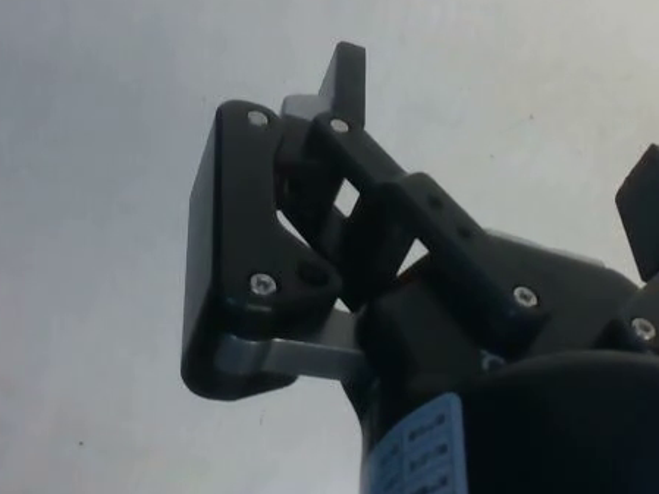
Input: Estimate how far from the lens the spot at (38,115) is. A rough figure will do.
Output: About 49 centimetres from the camera.
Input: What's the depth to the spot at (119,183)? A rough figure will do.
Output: Somewhere near 52 centimetres.
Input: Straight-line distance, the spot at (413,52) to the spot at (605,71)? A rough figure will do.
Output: 10 centimetres
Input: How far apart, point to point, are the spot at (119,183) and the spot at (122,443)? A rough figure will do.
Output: roughly 24 centimetres
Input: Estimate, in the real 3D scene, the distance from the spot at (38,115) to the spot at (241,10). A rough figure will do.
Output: roughly 13 centimetres
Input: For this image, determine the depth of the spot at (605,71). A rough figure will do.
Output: 47 centimetres from the camera.
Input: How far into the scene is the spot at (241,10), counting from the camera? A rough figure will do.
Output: Roughly 45 centimetres from the viewpoint.
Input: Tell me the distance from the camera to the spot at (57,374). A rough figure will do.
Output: Close to 62 centimetres.
